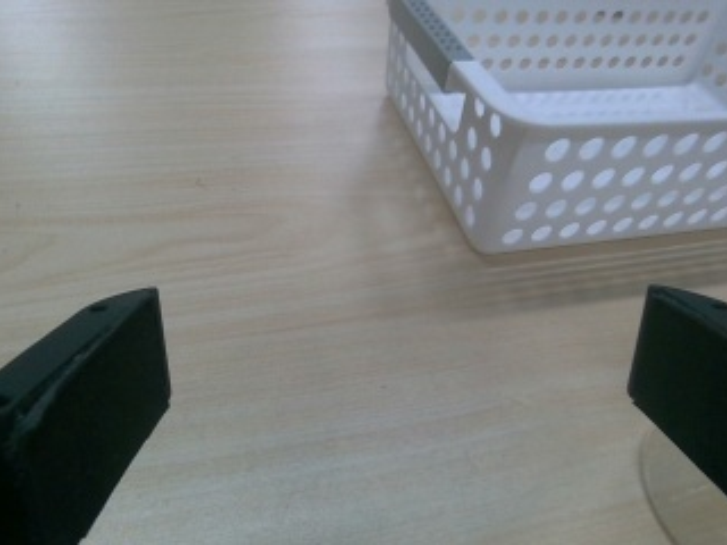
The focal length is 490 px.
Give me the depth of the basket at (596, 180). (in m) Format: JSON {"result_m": 0.195}
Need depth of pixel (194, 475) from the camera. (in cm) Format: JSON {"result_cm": 14.8}
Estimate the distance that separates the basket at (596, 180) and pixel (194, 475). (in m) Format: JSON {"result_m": 0.179}
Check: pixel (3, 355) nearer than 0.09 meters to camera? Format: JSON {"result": false}
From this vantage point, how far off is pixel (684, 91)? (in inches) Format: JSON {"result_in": 14.3}
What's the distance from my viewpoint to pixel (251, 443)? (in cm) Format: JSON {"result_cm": 15.6}
